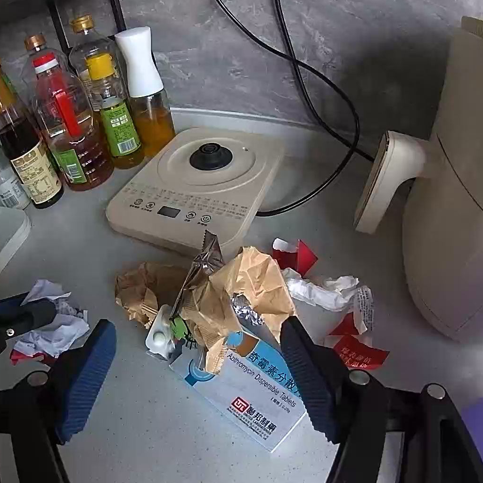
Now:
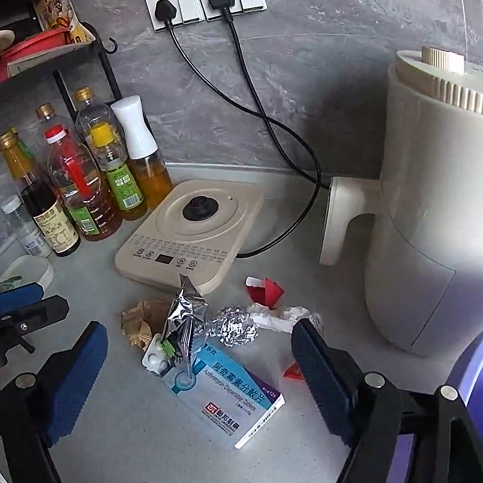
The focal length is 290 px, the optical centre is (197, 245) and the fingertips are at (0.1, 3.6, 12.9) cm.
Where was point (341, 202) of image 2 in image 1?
[397, 160]
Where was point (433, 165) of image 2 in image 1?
out of view
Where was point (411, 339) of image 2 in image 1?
[458, 325]
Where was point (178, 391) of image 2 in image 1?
[194, 382]
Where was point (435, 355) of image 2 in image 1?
out of view
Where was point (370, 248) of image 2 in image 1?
[416, 218]
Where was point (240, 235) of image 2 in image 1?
[262, 189]
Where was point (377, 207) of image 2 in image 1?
[435, 171]
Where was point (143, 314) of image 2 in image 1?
[146, 279]
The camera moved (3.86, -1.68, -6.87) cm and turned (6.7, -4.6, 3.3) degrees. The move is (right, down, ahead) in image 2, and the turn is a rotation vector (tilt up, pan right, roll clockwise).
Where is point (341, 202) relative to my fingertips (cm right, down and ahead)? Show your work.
In image 1: (397, 160)
Lens distortion: too large to triangulate
Depth by eye ≈ 25.0 cm
Right of the camera ≈ 13.7 cm
Down from the camera ≈ -4.1 cm
From the fingertips = (right, down, depth) - fingertips = (13.7, -4.1, 25.0) - (0.1, 3.6, 12.9) = (13.6, -7.7, 12.1) cm
If I closed now, would that point be between the fingertips? no
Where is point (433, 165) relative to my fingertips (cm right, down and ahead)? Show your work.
In image 1: out of view, so can't triangulate
Depth by eye ≈ 12.7 cm
Right of the camera ≈ 14.3 cm
Down from the camera ≈ -4.8 cm
From the fingertips = (right, down, depth) - fingertips = (14.3, -4.8, 12.7) - (0.1, 3.6, 12.9) = (14.2, -8.4, -0.2) cm
If I closed now, would that point be between the fingertips? no
